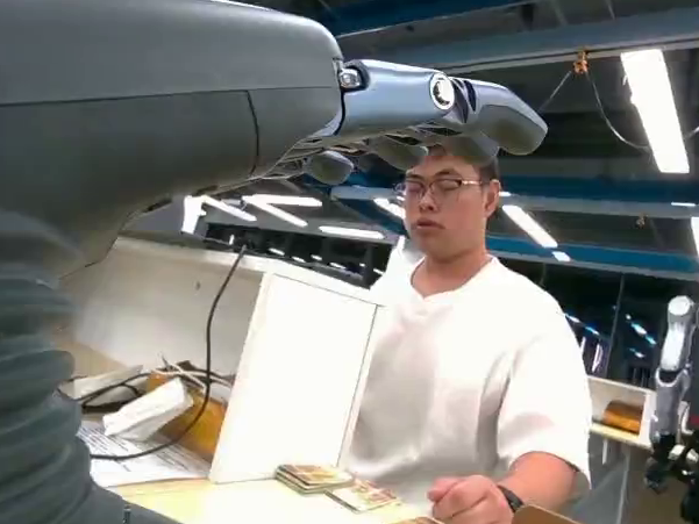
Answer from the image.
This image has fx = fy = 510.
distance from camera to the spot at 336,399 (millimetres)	647
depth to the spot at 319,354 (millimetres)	621
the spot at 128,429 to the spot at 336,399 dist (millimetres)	246
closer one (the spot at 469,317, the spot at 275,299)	spot at 275,299
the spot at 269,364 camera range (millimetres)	572
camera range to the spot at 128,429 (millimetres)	622
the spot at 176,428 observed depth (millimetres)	642
